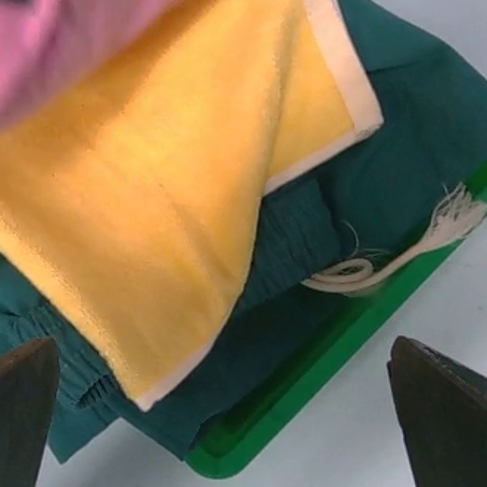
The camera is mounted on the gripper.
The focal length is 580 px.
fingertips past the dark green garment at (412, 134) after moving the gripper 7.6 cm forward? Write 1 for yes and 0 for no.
0
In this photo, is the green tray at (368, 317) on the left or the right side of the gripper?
right
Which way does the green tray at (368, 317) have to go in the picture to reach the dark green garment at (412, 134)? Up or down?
up
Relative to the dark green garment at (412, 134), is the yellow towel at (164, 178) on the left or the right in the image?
left
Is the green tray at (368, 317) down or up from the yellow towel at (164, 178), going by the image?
down
